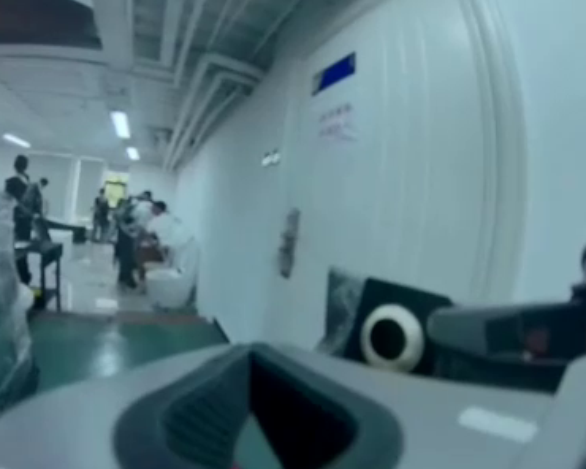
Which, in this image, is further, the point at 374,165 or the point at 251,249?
the point at 251,249

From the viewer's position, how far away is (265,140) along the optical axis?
4.968 feet

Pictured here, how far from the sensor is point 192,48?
1549mm

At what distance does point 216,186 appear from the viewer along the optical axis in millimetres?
2396

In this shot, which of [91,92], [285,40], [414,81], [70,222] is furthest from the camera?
[70,222]

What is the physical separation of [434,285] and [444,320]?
1.700 ft

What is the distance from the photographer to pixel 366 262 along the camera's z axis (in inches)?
31.40

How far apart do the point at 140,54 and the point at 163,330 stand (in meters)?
2.456

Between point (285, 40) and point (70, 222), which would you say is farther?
point (70, 222)

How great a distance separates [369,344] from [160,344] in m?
1.928

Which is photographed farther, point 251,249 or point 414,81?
point 251,249

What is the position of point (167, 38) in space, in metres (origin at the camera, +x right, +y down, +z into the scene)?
(-0.820, -1.387, 1.216)

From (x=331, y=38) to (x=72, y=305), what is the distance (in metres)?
3.096

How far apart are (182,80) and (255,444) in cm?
286.8

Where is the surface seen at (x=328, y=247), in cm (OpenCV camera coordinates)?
(14.1, 5.3, 94.8)

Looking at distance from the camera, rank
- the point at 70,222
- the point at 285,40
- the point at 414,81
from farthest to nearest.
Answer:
the point at 70,222 > the point at 285,40 > the point at 414,81

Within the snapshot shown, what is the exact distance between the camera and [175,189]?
3.551 meters

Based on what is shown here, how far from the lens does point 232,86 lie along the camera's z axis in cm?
188.7

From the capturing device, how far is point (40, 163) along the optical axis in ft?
8.176

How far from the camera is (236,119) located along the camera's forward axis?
2064mm

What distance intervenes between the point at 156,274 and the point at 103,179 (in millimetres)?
1904

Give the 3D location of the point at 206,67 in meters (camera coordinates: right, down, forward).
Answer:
(-0.624, -1.311, 1.528)

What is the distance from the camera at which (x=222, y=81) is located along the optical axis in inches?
69.99
